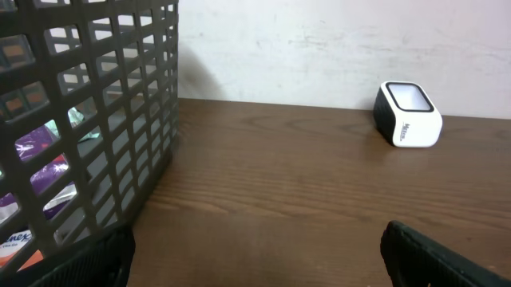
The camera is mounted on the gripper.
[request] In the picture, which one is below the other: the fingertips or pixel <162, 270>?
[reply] pixel <162, 270>
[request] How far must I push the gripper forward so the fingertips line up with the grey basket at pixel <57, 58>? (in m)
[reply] 0.071 metres
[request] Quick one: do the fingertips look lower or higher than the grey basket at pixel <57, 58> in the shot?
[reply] lower
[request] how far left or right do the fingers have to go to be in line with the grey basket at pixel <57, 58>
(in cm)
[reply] 10.5 centimetres left
